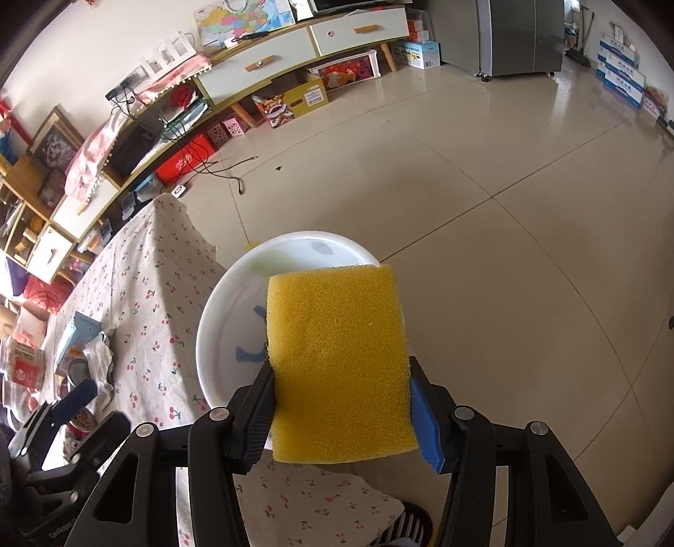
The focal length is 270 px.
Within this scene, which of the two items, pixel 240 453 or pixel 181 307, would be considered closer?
pixel 240 453

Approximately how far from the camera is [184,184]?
0.985 meters

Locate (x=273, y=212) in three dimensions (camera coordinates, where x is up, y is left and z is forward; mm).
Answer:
(172, 178, 723)

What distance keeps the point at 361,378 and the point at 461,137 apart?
859 mm

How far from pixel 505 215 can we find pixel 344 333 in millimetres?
612

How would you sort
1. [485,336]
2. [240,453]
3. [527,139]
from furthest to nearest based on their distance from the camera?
[527,139] > [485,336] > [240,453]

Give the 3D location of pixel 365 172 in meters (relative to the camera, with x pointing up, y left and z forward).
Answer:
(0.286, -0.077, 0.709)

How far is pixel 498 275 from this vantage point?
0.481m

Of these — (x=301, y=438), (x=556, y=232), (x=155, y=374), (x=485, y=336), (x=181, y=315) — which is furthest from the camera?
(x=556, y=232)

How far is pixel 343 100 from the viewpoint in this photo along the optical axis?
97.6 cm

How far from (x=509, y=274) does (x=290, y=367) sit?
0.532 meters

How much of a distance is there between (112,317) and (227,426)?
333 millimetres

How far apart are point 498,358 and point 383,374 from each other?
43.2 cm

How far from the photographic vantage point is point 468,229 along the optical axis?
0.547m

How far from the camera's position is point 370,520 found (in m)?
0.194

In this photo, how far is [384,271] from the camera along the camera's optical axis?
0.393 ft

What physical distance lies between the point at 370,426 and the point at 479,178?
70.7cm

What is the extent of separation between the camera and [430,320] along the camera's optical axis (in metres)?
0.479

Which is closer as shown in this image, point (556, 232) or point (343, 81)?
point (556, 232)

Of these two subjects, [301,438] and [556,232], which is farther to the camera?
[556,232]

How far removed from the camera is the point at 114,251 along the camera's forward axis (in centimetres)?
33.3

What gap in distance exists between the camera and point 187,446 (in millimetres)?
60

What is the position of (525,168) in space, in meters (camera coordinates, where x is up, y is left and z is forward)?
(0.317, -0.538, 0.590)
